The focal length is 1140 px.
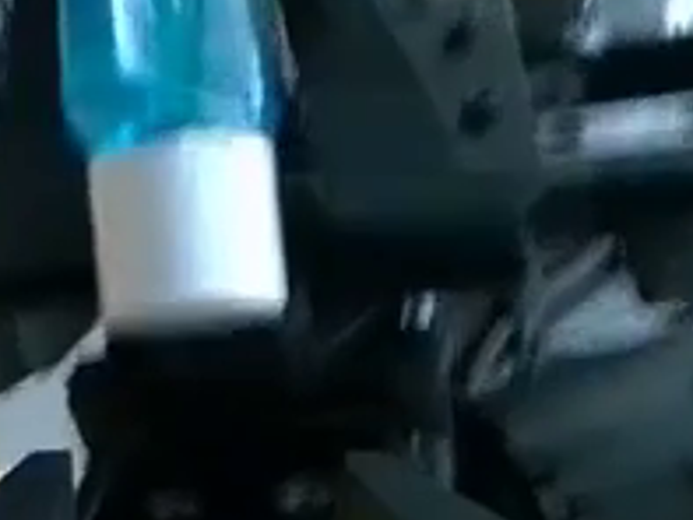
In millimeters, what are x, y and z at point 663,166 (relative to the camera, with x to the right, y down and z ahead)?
(44, -13, 178)

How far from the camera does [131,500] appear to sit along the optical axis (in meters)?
0.165

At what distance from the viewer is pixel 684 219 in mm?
164

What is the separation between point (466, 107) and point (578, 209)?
0.083 feet

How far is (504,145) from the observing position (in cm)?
16.1

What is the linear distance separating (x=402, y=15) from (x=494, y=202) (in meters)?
0.028

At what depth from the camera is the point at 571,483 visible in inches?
9.48

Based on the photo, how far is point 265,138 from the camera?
0.135 m

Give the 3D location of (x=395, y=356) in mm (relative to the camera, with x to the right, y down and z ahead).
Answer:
(7, 15, 178)

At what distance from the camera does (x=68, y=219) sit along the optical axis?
0.161m

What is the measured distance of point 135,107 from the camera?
0.125 metres

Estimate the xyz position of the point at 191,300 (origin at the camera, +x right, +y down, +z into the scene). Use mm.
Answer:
(-17, 4, 125)

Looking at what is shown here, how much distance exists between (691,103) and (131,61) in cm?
11.1

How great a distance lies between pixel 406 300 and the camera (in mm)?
175

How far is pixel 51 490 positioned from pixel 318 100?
0.084m

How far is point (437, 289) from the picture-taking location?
0.563ft
